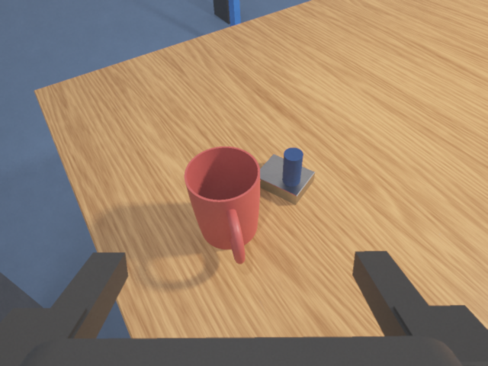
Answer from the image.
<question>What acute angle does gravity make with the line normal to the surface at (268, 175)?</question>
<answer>0°</answer>
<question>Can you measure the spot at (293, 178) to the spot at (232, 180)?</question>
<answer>7.2 cm</answer>
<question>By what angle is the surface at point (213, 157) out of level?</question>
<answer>89°</answer>
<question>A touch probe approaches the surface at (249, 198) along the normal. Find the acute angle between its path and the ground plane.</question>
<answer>1°</answer>
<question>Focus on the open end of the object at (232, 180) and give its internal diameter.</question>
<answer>7.0 cm</answer>
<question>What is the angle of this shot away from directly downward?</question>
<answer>41°</answer>
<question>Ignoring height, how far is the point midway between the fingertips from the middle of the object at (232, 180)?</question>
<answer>16.1 cm</answer>
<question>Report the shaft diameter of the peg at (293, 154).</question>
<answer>2.2 cm</answer>
